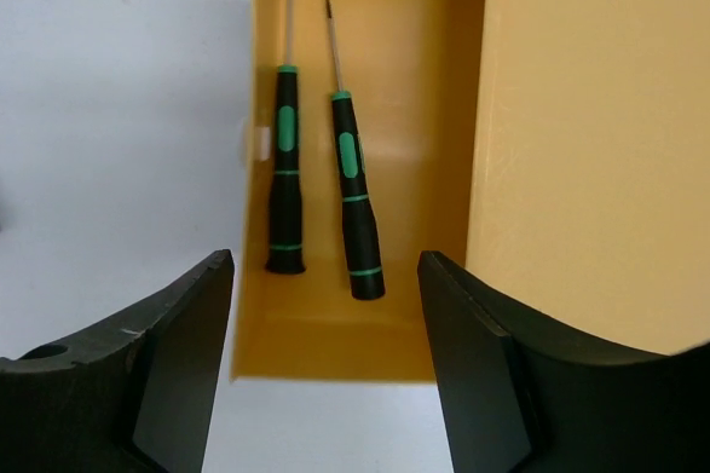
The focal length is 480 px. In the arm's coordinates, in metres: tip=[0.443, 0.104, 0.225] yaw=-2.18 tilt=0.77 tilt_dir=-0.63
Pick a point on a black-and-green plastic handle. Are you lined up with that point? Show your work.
Black-and-green plastic handle: pixel (358, 224)
Going straight down, the gripper lands at: (323, 223)
Offset right in the picture ≈ 0.017 m
Offset up in the picture ≈ 0.001 m
Picture right, in the arm's axes = (cos(yaw), sin(yaw)) = (cos(-2.18), sin(-2.18)) = (-0.572, -0.820)
Picture up, in the arm's axes = (-sin(yaw), cos(yaw)) = (0.820, -0.572)
Move = offset right × picture right + offset up × picture up = 0.017 × (-0.572, -0.820) + 0.001 × (0.820, -0.572) = (-0.009, -0.015) m
New position = tip + move = (0.443, 0.104) + (-0.009, -0.015) = (0.434, 0.089) m
Distance to move = √((-0.009)² + (-0.015)²) = 0.017 m
Lined up (within 0.02 m)? 0.017 < 0.02, so yes
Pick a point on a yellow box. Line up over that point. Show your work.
Yellow box: pixel (541, 155)
Going straight down, the gripper lands at: (323, 223)
Offset right in the picture ≈ 0.078 m
Offset up in the picture ≈ 0.033 m
Picture right, in the arm's axes = (cos(yaw), sin(yaw)) = (cos(-2.18), sin(-2.18)) = (-0.572, -0.820)
Picture up, in the arm's axes = (-sin(yaw), cos(yaw)) = (0.820, -0.572)
Move = offset right × picture right + offset up × picture up = 0.078 × (-0.572, -0.820) + 0.033 × (0.820, -0.572) = (-0.018, -0.083) m
New position = tip + move = (0.443, 0.104) + (-0.018, -0.083) = (0.425, 0.021) m
Distance to move = √((-0.018)² + (-0.083)²) = 0.085 m
Lined up before the move (within 0.02 m)? 0.085 ≥ 0.02, so no
